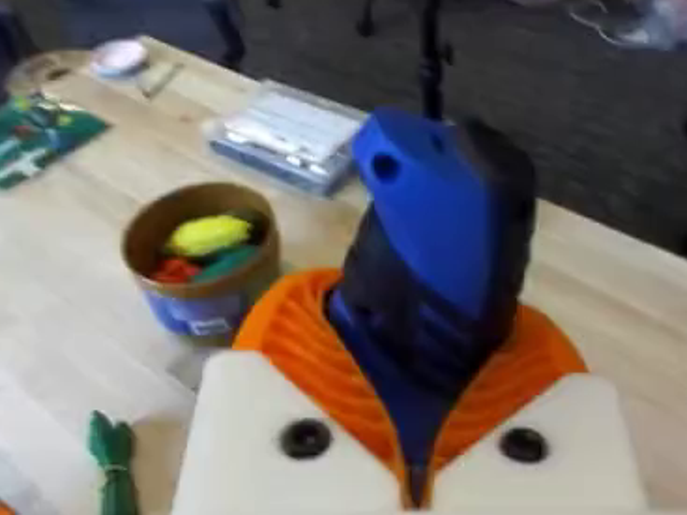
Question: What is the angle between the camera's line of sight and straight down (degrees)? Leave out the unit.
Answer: 46

